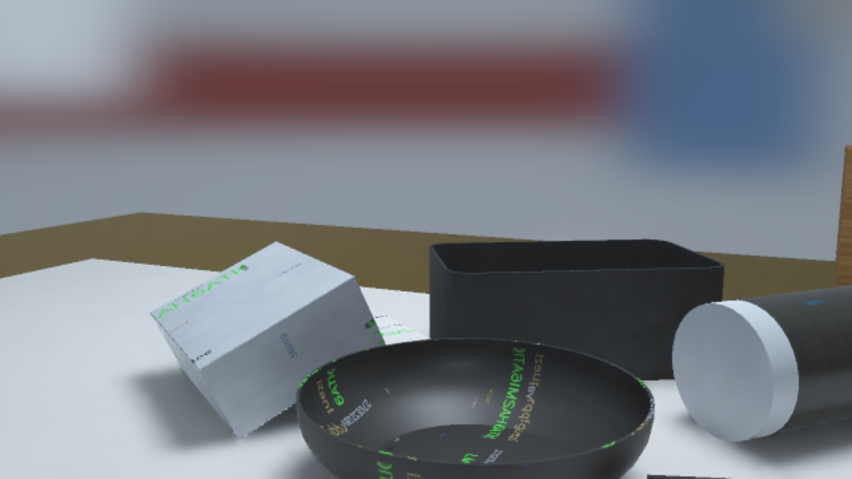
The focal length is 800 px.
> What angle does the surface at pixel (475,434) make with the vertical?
90°.
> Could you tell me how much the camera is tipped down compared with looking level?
9°.
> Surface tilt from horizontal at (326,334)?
90°.
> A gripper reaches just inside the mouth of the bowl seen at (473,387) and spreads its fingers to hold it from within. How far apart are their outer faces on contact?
14.5 cm.
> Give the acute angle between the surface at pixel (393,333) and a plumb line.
90°.
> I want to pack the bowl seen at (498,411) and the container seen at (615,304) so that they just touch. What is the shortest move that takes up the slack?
3.9 cm.
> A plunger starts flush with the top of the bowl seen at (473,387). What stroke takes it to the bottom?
3.4 cm.
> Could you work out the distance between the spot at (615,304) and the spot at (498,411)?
10.9 cm.
